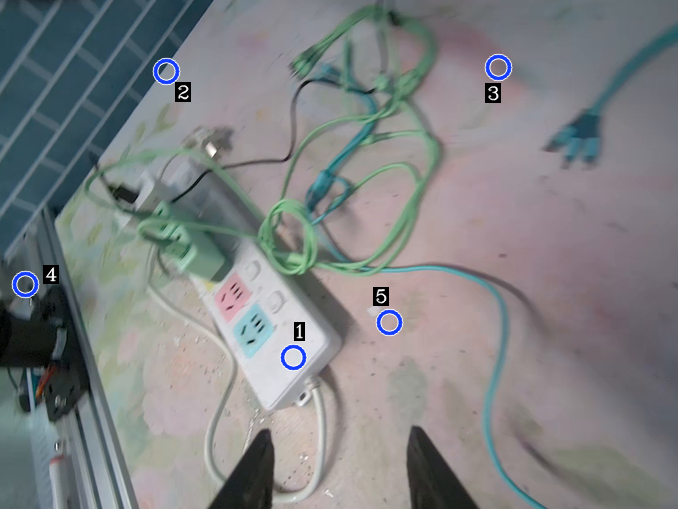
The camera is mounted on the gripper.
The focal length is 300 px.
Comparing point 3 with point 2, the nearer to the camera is point 3.
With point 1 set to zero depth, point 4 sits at twenty-eight centimetres.
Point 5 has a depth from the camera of twenty-five centimetres.
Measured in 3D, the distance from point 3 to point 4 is seventy-five centimetres.
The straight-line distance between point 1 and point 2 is fifty-four centimetres.
